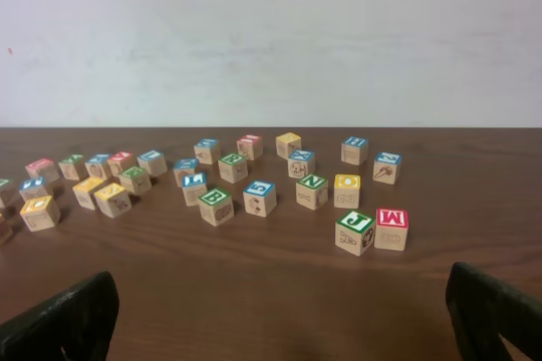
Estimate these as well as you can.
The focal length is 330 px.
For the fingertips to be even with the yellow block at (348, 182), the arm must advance 11.2 inches.
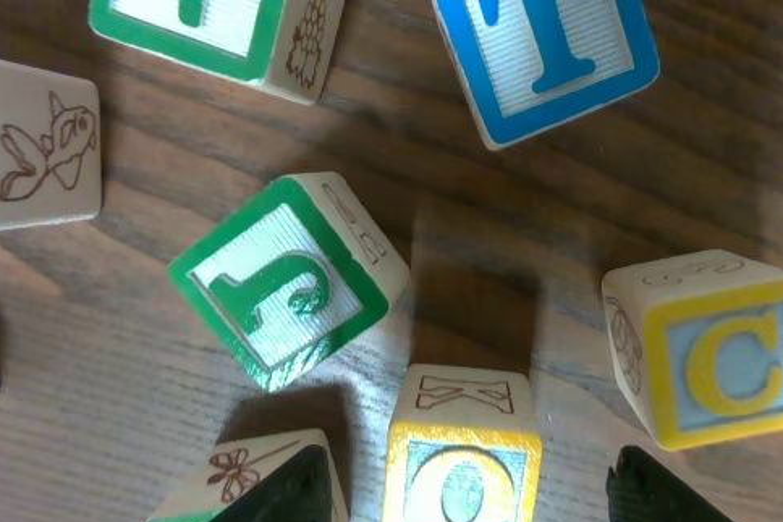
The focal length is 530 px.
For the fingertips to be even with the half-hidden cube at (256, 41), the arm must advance 0.9 inches.
